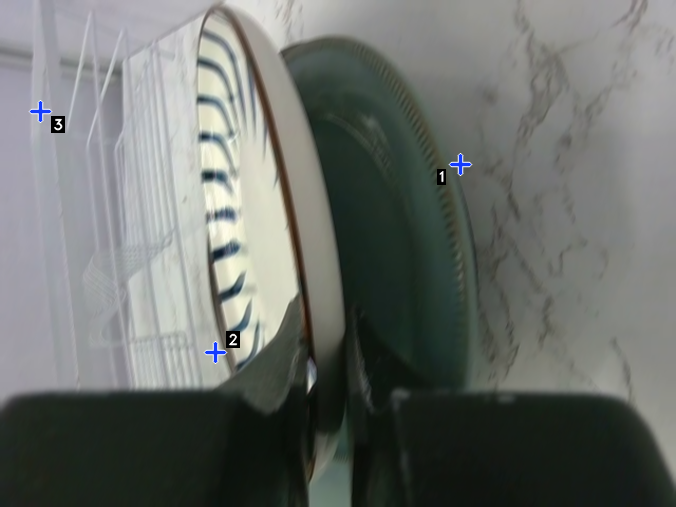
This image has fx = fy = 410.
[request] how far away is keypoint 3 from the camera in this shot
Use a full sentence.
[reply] Keypoint 3 lies at roughly 61.4 cm from the camera.
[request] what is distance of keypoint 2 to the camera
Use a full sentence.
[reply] Keypoint 2 lies at roughly 39.6 cm from the camera.
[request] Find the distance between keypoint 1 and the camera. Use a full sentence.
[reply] The range from the camera to keypoint 1 is 16.8 cm.
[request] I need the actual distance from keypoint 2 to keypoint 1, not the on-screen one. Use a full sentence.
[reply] The distance of keypoint 2 from keypoint 1 is about 31.1 cm.
